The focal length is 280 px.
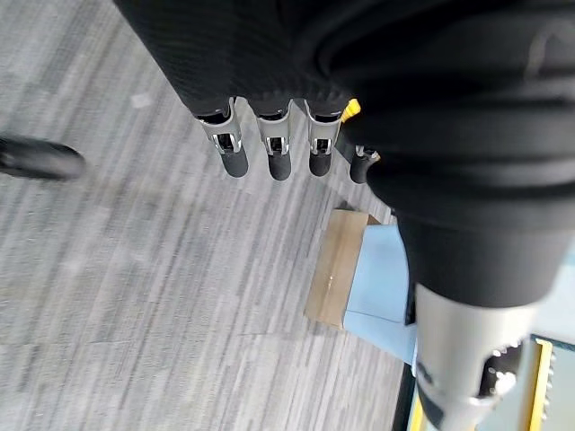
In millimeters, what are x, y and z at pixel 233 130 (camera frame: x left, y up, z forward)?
(30, 50, 140)

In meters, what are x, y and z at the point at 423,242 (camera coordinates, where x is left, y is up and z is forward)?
(-0.029, -0.003, 0.064)

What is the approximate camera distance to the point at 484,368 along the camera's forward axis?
0.068 metres

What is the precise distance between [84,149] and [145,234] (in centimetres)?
16.6

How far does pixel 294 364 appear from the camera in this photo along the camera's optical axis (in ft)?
2.865

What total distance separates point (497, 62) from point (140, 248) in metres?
0.574

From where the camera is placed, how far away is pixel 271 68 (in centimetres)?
7.5

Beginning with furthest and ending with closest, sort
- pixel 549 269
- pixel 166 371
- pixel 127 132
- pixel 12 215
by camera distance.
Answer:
pixel 166 371 > pixel 127 132 > pixel 12 215 > pixel 549 269

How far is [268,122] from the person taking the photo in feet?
0.476

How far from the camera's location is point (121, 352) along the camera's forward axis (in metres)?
0.516

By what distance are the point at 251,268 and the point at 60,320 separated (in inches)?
14.80

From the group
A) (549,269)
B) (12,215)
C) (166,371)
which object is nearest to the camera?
(549,269)

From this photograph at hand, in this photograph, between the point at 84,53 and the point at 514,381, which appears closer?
the point at 514,381

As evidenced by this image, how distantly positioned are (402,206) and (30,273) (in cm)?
54.7

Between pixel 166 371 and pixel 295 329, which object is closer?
pixel 166 371

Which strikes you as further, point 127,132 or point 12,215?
point 127,132

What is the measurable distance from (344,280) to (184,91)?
2.705ft

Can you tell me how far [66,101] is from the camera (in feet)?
1.375

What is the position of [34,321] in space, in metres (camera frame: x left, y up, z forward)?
(0.391, -0.135, 0.424)

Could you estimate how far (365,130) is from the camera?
0.061m

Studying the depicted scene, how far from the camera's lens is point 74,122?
16.90 inches

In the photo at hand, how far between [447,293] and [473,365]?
2.1 centimetres

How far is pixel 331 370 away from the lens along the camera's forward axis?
1027 millimetres
